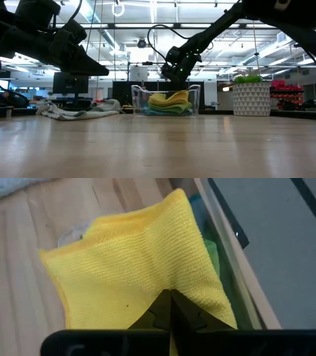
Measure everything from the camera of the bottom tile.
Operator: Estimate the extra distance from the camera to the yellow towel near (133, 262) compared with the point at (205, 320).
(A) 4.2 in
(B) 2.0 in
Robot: B
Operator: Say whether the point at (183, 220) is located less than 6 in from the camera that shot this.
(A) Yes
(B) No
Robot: A
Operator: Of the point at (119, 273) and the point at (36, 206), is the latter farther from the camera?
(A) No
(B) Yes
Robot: B
